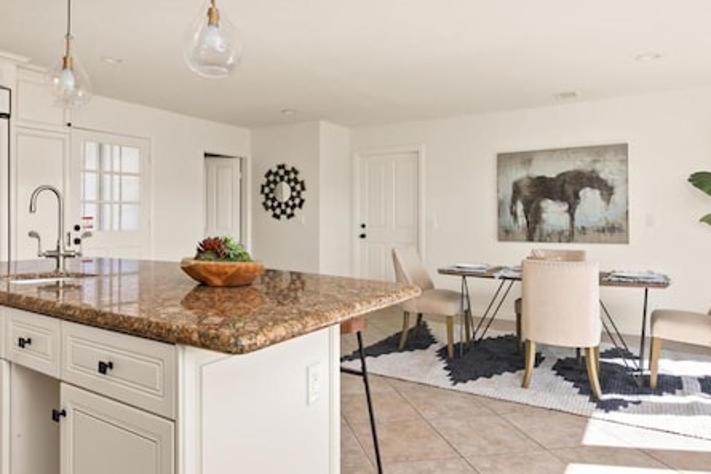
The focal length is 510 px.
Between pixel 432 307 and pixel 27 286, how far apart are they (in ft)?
10.4

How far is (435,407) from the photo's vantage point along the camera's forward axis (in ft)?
10.4

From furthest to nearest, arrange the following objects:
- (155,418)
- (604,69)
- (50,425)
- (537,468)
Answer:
(604,69) → (537,468) → (50,425) → (155,418)

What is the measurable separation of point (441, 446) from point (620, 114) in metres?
3.97

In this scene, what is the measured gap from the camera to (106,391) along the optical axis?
125 cm

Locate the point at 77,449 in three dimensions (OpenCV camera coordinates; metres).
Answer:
(-0.74, 0.57, 1.32)

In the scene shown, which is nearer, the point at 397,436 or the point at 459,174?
the point at 397,436

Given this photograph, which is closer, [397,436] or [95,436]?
[95,436]

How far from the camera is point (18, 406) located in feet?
5.05

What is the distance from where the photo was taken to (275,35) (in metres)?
3.23

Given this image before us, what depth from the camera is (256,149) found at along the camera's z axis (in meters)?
6.47

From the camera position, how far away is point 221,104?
5074 mm

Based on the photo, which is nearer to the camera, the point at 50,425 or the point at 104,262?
the point at 50,425

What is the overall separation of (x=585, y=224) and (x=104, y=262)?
14.9ft

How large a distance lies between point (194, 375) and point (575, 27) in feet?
10.4

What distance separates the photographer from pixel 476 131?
582cm

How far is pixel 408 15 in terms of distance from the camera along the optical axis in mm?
2971

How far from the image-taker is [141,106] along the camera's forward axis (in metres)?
5.06

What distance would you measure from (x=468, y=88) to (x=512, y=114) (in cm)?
115

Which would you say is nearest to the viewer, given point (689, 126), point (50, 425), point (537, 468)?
point (50, 425)

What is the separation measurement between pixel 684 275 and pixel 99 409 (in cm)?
521

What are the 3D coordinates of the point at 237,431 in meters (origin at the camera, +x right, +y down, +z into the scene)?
(-0.30, 0.48, 1.26)

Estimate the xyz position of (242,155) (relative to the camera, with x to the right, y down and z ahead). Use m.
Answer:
(-1.47, -1.05, 6.39)
